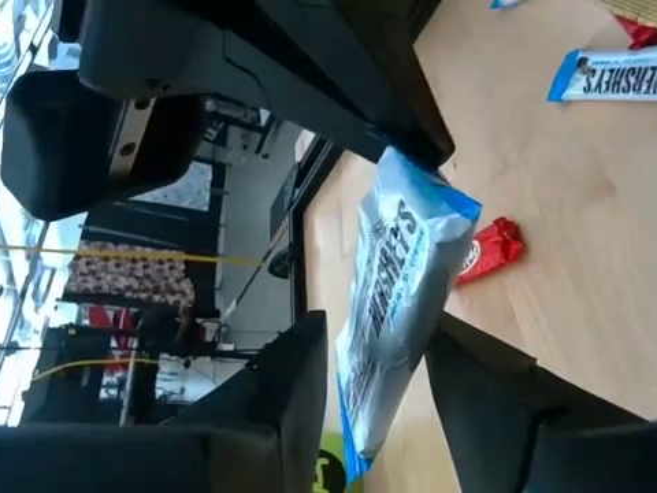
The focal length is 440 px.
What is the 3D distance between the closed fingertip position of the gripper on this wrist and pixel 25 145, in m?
0.111

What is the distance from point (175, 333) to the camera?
3.779 m

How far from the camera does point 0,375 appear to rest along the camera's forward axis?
135.22 inches

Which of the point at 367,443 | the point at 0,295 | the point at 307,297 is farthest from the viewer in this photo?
the point at 0,295

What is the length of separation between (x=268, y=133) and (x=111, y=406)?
3.023 metres

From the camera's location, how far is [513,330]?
289 mm

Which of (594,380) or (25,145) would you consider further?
(594,380)

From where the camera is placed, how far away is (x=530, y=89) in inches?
12.34

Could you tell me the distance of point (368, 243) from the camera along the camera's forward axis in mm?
93

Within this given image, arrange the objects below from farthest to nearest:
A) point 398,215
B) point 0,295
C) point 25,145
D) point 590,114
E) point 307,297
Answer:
point 0,295 → point 307,297 → point 590,114 → point 25,145 → point 398,215

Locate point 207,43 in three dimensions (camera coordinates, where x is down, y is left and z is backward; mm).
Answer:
(-45, 27, -99)

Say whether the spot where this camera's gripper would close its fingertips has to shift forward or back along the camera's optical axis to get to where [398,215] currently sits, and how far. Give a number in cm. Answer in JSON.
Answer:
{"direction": "back", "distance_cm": 2.9}

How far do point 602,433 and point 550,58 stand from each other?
32.3 cm

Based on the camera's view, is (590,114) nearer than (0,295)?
Yes

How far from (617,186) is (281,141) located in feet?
13.747

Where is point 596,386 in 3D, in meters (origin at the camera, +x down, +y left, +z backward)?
(0.076, -0.144, -0.231)

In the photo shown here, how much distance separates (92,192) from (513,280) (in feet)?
0.841

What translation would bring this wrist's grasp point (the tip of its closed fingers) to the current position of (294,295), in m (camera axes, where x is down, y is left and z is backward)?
(0.052, 0.063, -0.548)

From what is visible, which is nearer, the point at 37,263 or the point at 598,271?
the point at 598,271

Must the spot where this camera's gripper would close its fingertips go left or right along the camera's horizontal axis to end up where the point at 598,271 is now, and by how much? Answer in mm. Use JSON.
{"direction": "right", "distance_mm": 137}

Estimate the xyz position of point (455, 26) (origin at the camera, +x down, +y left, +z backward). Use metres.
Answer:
(-0.208, -0.120, -0.415)

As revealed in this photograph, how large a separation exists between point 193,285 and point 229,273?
43.0 centimetres

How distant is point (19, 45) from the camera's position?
13.892 feet

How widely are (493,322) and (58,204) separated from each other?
27.0 centimetres

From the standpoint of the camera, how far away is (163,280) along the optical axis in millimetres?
4675

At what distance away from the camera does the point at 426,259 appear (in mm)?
72

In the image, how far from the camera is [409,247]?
0.076 m
